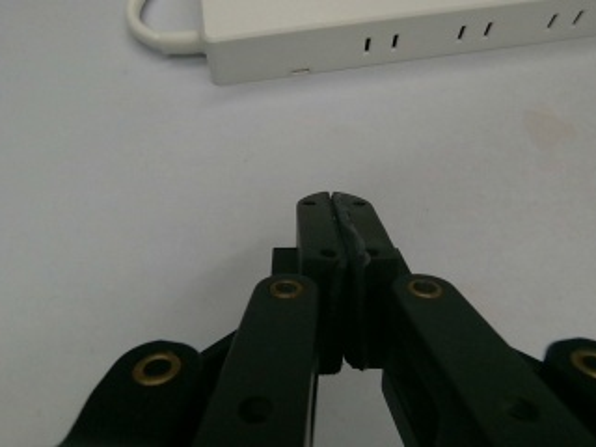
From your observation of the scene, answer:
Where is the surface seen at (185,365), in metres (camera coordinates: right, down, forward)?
(-0.017, 0.021, 0.061)

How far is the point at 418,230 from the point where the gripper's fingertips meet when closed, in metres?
0.053

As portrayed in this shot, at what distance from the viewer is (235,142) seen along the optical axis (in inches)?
6.75

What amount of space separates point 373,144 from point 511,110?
0.065 metres

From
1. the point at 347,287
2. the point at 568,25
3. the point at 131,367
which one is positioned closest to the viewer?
the point at 131,367

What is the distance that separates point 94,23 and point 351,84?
5.34 inches

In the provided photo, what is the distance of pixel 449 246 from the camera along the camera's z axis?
14.8 cm

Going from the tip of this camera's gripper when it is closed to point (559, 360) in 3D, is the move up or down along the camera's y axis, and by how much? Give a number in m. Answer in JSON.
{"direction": "down", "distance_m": 0.019}

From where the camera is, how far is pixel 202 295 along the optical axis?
142 mm

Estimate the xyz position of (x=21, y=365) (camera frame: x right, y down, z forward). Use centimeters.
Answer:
(-9.1, 4.7, 13.3)

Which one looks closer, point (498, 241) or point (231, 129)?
point (498, 241)

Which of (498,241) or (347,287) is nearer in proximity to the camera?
(347,287)

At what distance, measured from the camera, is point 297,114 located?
0.582 feet

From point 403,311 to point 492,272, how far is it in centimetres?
9.0

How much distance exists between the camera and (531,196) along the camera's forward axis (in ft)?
0.515

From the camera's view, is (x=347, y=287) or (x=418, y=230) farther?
(x=418, y=230)

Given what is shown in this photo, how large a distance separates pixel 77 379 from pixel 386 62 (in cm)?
17.8

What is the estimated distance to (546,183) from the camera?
16.0cm

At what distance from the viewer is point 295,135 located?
172mm

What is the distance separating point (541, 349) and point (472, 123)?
0.095 metres

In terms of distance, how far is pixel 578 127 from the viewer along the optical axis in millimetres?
172

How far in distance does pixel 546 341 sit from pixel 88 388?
15.1cm

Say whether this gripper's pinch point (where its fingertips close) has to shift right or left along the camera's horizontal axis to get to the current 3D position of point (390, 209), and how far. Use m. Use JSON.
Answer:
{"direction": "right", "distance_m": 0.024}

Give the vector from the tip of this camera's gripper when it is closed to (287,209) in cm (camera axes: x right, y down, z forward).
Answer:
(-1.5, -0.7, 4.5)

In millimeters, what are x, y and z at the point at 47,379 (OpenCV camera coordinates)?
(-81, 50, 131)

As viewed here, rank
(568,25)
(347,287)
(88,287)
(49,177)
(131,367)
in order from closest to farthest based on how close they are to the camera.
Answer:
1. (131,367)
2. (347,287)
3. (88,287)
4. (49,177)
5. (568,25)

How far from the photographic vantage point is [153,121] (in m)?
0.177
